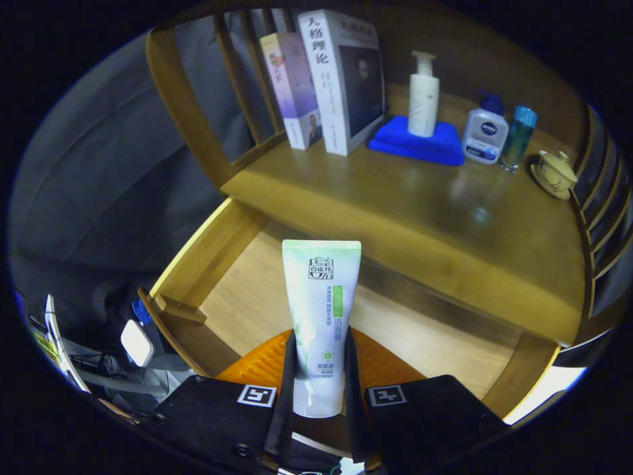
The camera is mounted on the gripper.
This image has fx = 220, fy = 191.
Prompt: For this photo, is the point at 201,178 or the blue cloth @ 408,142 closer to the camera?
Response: The blue cloth @ 408,142

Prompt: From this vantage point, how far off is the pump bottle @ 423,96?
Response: Around 21.4 cm

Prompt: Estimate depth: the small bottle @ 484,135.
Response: Around 19.8 cm

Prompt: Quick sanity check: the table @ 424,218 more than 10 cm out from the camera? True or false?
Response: True

